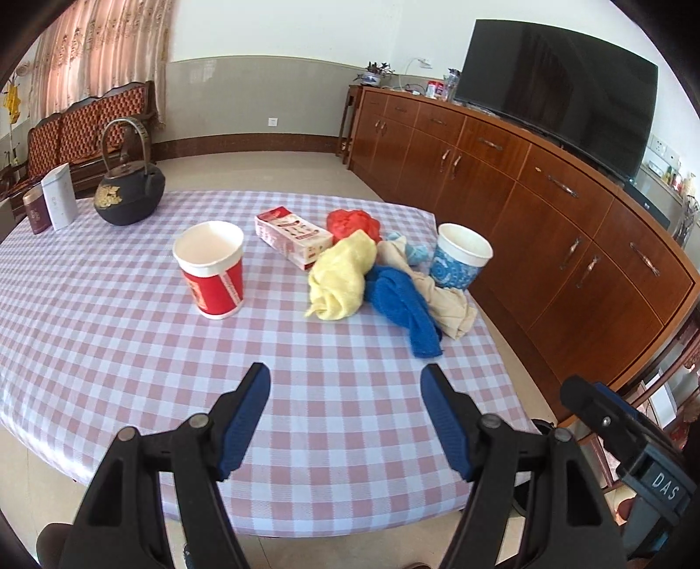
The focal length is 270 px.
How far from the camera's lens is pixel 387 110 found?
145.0 cm

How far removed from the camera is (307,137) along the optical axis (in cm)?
227.6

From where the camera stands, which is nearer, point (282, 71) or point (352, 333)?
point (352, 333)

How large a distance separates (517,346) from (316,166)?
2.004 meters

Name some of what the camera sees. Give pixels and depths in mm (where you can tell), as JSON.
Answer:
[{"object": "blue patterned paper cup", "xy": [460, 256], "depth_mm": 280}, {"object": "dark tin", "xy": [36, 212]}, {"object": "wooden bench", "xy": [88, 127]}, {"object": "yellow cloth", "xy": [341, 280], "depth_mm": 263}, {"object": "checked tablecloth", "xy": [131, 350], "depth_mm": 203}, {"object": "red paper cup", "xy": [212, 268], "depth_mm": 201}]

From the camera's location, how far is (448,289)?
303mm

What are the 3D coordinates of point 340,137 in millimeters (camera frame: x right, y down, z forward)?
(-17, -1578, 2285)

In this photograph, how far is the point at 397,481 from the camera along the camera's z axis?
0.169 meters

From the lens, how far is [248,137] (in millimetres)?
2081

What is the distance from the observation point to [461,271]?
0.293 metres

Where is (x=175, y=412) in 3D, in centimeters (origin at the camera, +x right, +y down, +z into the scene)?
(-13.8, 9.4, 17.7)

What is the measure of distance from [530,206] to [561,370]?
24.03 inches

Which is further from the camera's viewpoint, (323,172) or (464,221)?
(323,172)

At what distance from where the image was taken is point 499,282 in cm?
96.1

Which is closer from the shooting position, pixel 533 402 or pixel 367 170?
pixel 533 402

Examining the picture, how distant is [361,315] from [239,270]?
138mm

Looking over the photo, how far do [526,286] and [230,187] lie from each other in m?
1.750

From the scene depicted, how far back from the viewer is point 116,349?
19.8 cm
